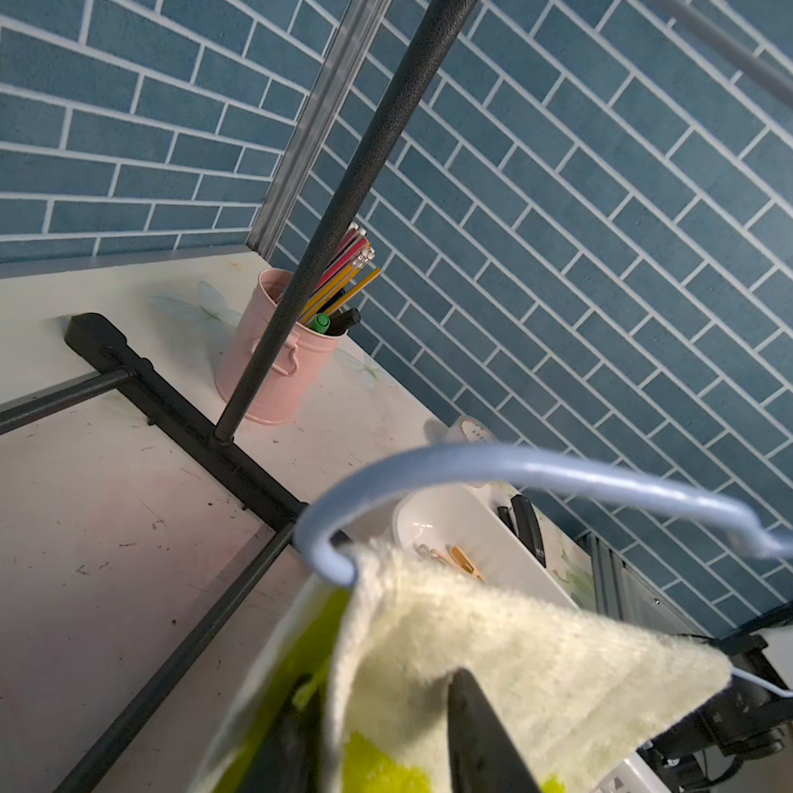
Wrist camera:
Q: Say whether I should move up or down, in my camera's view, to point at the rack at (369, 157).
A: up
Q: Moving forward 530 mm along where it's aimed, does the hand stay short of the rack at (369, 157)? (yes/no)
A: no
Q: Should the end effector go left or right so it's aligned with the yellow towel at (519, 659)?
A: right
